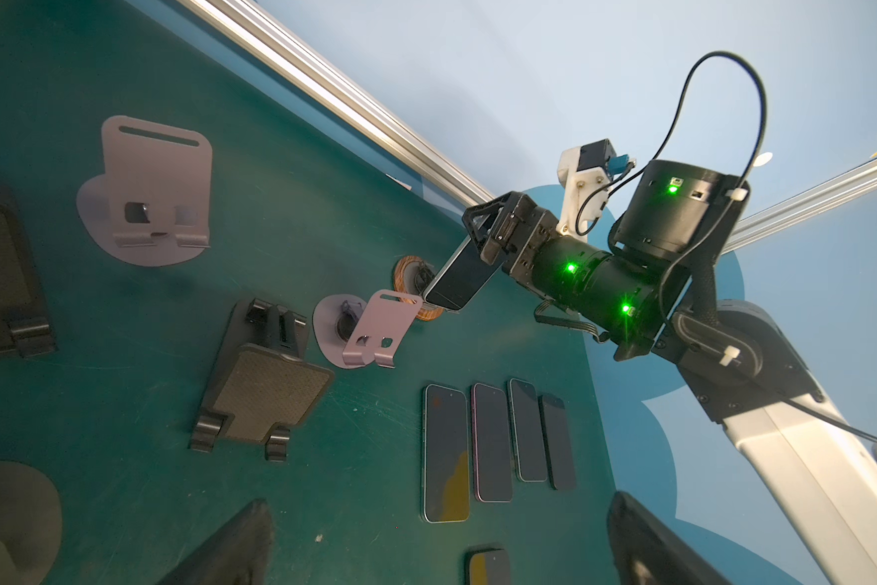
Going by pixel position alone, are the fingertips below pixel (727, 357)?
Yes.

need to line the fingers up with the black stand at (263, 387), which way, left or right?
left

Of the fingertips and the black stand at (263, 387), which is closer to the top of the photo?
The black stand at (263, 387).

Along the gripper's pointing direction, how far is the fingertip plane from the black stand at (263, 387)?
Approx. 0.130m.

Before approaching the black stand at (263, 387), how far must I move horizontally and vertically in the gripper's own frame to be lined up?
Left by 0.121m, down by 0.059m.

